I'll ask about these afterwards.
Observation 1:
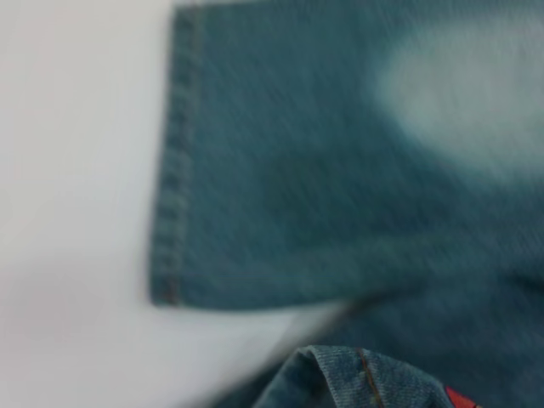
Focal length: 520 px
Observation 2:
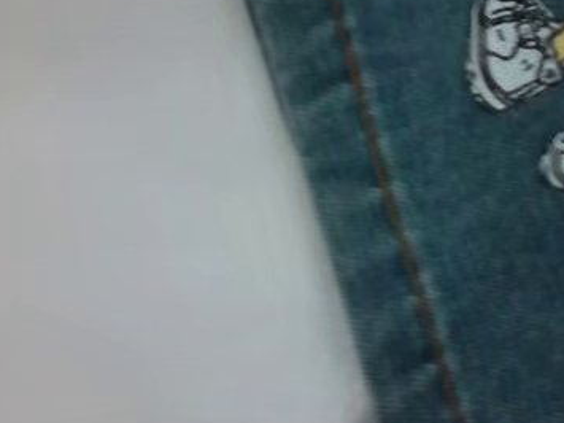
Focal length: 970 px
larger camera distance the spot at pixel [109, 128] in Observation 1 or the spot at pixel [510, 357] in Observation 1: the spot at pixel [109, 128] in Observation 1
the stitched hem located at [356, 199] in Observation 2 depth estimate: 20 cm
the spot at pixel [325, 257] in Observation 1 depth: 27 cm
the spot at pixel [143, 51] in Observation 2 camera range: 21 cm
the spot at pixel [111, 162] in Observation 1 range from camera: 29 cm
